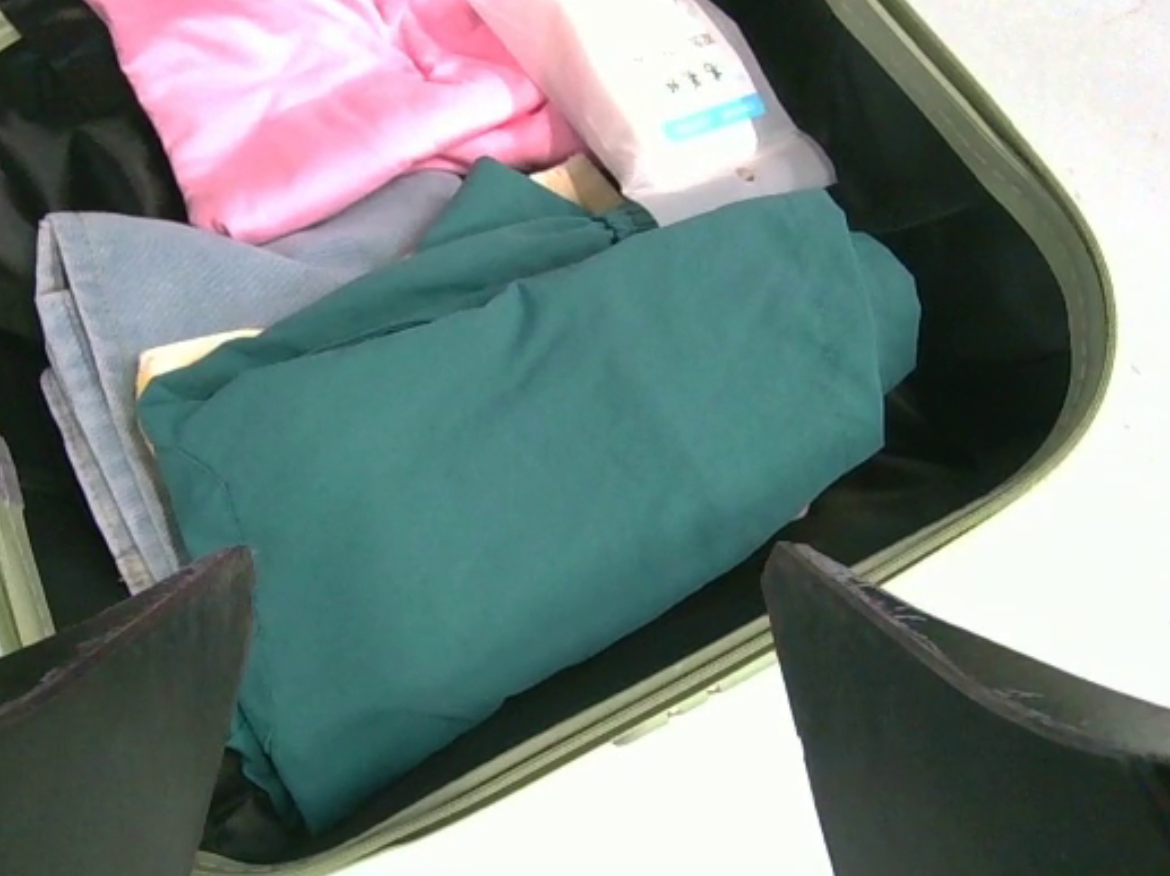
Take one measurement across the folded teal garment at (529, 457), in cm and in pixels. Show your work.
Physical size ≈ 17.3 cm
Edges: (398, 260), (641, 625)
Size in the image = sqrt((641 - 398)^2 + (625 - 260)^2) = 438 px
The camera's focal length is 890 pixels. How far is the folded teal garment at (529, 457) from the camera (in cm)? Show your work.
Distance = focal length * physical size / size in the image = 890 * 17.3 / 438 = 35.2 cm
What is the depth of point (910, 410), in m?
0.390
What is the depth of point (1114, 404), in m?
0.424
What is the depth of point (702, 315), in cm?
32.8
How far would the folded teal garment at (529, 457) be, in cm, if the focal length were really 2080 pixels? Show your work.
Distance = focal length * physical size / size in the image = 2080 * 17.3 / 438 = 82.2 cm
